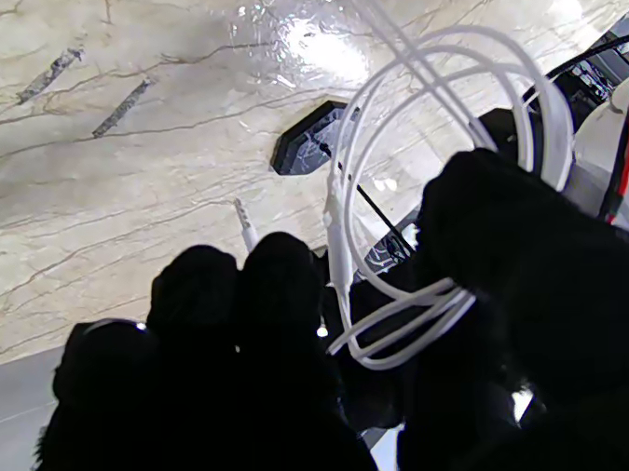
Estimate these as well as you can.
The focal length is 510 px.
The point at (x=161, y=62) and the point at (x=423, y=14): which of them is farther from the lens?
the point at (x=423, y=14)
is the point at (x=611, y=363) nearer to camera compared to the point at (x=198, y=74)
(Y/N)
Y
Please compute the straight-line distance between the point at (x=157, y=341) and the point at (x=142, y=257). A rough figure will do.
roughly 40 cm
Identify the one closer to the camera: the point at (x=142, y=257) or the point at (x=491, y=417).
the point at (x=491, y=417)
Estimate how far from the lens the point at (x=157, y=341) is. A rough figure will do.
roughly 9 cm
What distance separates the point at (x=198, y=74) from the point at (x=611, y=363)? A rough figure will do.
roughly 30 cm
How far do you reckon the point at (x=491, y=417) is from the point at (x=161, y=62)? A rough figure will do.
roughly 26 cm
